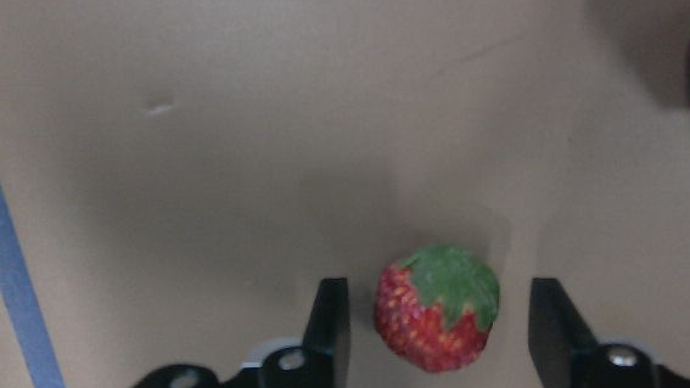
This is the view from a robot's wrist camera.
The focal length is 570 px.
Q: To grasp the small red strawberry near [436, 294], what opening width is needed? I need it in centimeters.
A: 2.9 centimeters.
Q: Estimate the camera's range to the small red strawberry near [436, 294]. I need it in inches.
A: 5.3 inches.
